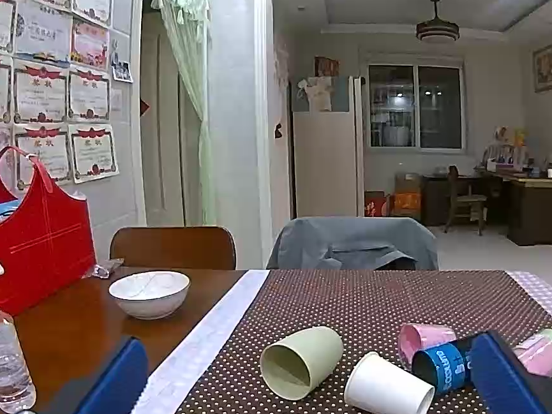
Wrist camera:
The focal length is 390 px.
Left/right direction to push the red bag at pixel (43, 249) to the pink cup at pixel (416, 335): right.
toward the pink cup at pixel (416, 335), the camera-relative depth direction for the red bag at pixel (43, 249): closer
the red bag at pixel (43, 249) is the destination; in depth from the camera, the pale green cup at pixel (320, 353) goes farther
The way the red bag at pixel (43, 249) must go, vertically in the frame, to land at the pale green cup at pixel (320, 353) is down.
